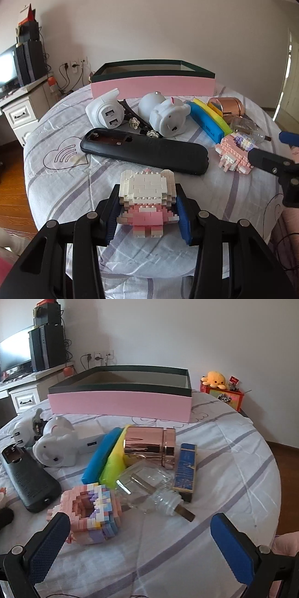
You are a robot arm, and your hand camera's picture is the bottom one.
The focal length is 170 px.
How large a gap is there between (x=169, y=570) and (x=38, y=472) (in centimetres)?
16.4

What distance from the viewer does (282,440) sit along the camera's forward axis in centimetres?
148.3

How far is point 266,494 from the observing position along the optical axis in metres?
0.153

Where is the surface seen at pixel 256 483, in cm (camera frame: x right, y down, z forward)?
(12.6, 3.8, 16.6)

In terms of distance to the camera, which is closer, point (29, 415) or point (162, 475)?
point (162, 475)

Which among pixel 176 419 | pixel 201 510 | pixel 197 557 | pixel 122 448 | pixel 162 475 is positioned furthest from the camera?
pixel 176 419

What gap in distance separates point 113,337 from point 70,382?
1.096 metres

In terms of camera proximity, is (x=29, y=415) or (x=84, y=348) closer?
(x=29, y=415)

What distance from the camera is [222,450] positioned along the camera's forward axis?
21.6 cm

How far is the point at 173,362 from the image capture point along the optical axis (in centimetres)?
123.6

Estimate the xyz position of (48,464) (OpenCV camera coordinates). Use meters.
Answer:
(-0.120, 0.017, 0.174)

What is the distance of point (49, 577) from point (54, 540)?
47mm

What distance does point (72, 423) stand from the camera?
272 mm

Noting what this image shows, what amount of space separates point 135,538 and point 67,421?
0.542 ft

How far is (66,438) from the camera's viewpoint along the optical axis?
16.6cm

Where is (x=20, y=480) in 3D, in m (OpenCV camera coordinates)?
(-0.142, 0.032, 0.143)

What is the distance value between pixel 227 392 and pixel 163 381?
35.02 inches

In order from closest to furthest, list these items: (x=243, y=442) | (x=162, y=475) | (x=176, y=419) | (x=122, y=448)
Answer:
(x=162, y=475)
(x=122, y=448)
(x=243, y=442)
(x=176, y=419)

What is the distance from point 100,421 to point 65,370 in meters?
1.069

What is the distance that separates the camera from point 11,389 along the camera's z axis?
2.849 ft

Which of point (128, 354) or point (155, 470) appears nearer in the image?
point (155, 470)

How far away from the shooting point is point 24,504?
0.407ft

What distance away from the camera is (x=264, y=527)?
0.392ft
